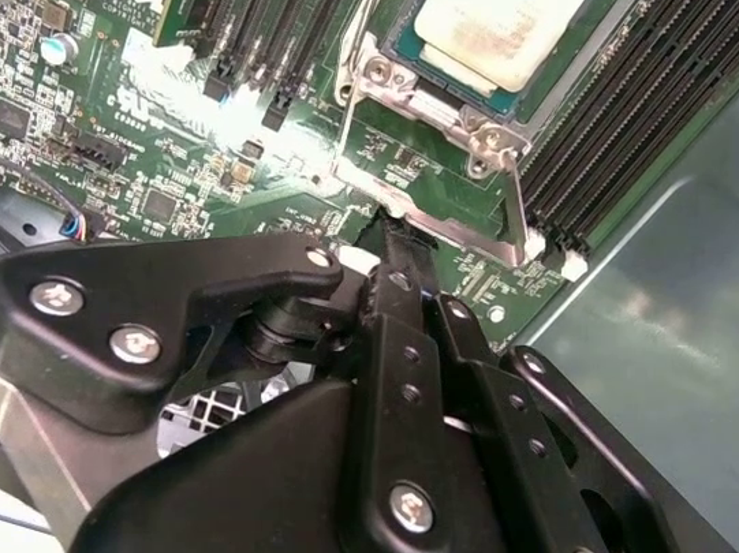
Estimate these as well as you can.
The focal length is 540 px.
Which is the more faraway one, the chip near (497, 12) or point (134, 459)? chip near (497, 12)
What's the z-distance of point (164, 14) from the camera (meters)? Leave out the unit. 0.143
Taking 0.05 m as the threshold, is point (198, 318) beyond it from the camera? yes
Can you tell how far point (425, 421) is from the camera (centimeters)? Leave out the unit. 7.9
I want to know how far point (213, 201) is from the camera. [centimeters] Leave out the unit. 21.0
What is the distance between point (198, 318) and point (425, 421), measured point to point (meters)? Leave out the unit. 0.039
